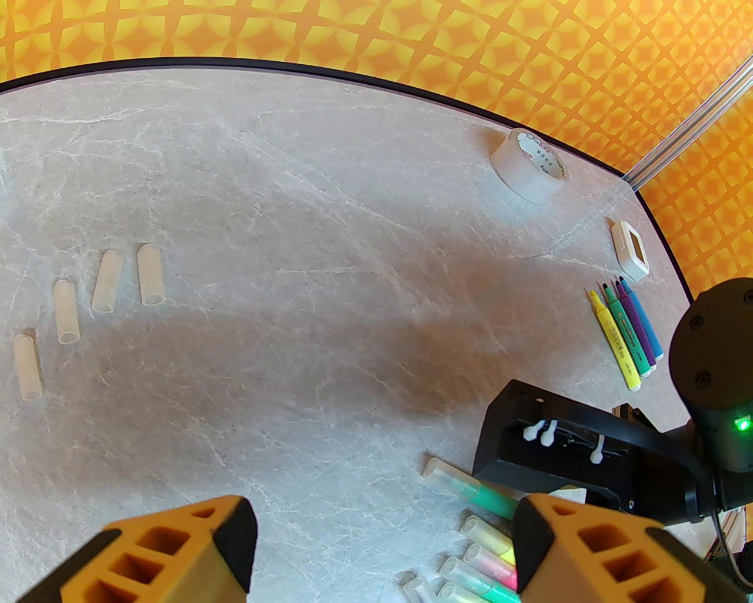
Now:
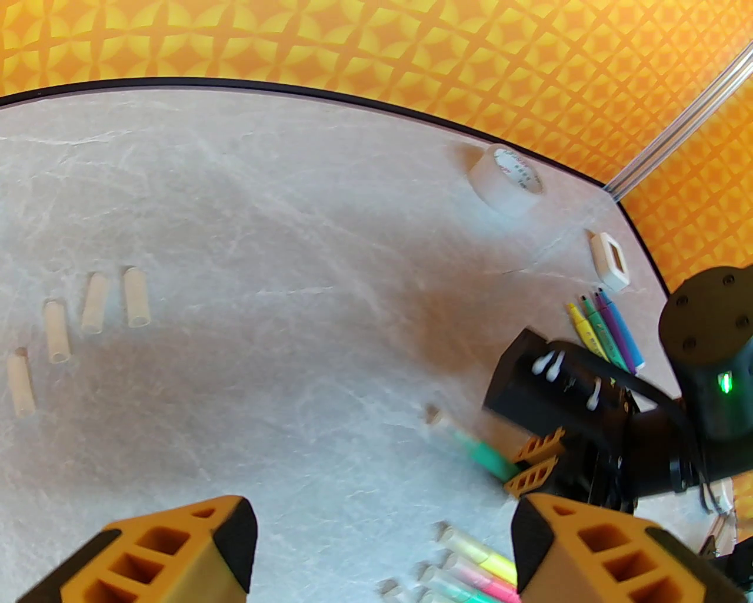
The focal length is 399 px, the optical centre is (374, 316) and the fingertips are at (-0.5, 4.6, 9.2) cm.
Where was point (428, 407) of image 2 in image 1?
[452, 392]
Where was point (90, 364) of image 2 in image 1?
[100, 344]
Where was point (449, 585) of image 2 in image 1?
[468, 577]
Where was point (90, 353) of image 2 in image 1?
[101, 332]
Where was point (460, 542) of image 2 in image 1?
[481, 532]
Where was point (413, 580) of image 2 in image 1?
[433, 572]
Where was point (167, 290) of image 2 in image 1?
[183, 267]
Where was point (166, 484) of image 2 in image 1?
[178, 470]
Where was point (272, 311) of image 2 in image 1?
[293, 290]
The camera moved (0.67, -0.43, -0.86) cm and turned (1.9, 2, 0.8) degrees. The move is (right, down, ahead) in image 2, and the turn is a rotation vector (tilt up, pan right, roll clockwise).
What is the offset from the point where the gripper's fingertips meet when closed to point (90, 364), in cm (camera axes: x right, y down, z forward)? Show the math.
In image 1: (100, 344)
Lens distortion: too large to triangulate
Depth ≈ 19.0 cm
Right of the camera ≈ -17.3 cm
Down from the camera ≈ 2.9 cm
From the fingertips = (right, down, depth) − fingertips = (-17.3, 2.9, 19.0) − (-0.5, 4.6, 9.2) = (-16.8, -1.7, 9.8) cm
Between the fingers? no
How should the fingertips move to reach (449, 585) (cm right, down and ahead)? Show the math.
In image 1: (468, 577)
Lens distortion: too large to triangulate
Depth ≈ 20.9 cm
Right of the camera ≈ 4.9 cm
Down from the camera ≈ 17.5 cm
From the fingertips = (right, down, depth) − fingertips = (4.9, 17.5, 20.9) − (-0.5, 4.6, 9.2) = (5.4, 12.9, 11.7) cm
Between the fingers? no
